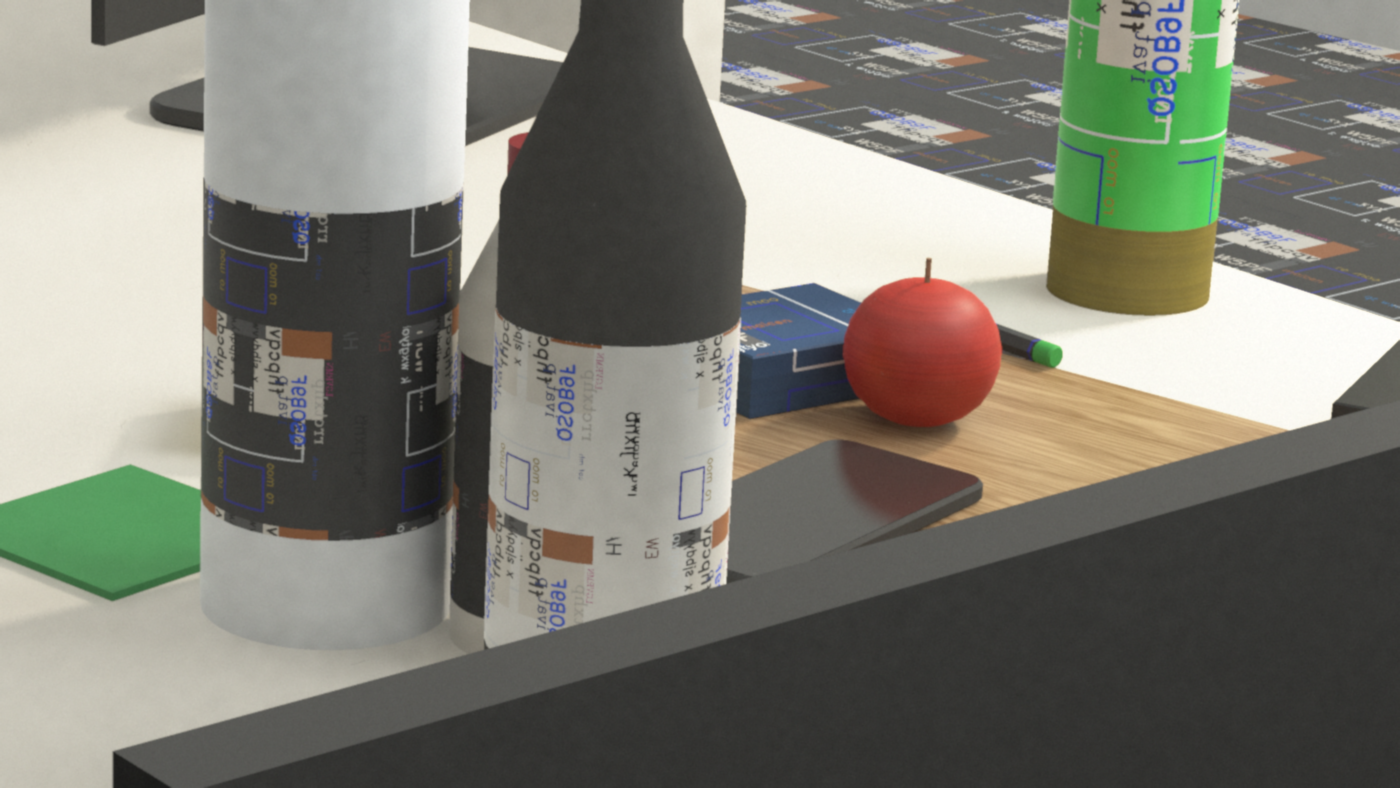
Estimate the camera's range to the tile seen at x=107, y=532. Use cm. 135 centimetres
Estimate the camera's range to the phone seen at x=836, y=504. Use cm. 141 centimetres
Estimate the camera's range to the point at x=727, y=476. Use cm. 115 centimetres
Estimate the camera's range to the point at x=763, y=105. Use cm. 488 centimetres
